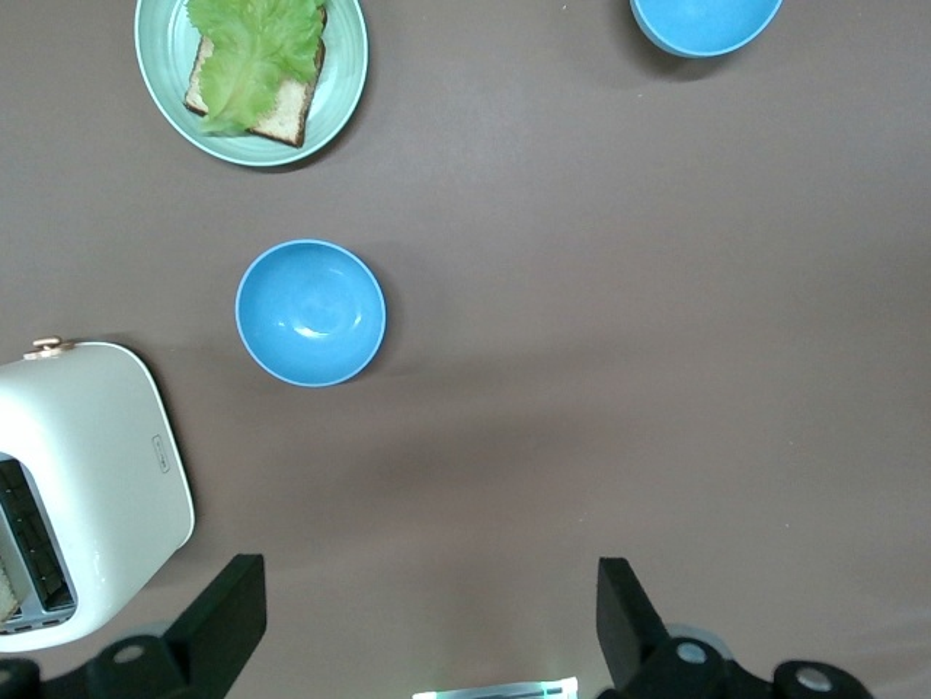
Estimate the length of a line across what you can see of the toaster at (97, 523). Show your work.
True size ≈ 25.3 cm
Opposite edges: (97, 342), (97, 628)
Apparent size = 628 - 342 = 286 px
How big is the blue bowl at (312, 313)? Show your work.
True size ≈ 13.5 cm
Opposite edges: (236, 313), (386, 313)
Apparent size = 386 - 236 = 150 px
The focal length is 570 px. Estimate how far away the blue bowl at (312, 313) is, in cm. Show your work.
Distance from the camera = focal length · true size / apparent size = 570 · 13.5 / 150 = 51.3 cm
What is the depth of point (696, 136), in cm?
53.8
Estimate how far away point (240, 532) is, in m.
0.608
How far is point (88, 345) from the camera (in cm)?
53.7
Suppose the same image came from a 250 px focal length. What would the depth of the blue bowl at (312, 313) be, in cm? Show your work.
Distance from the camera = focal length · true size / apparent size = 250 · 13.5 / 150 = 22.5 cm
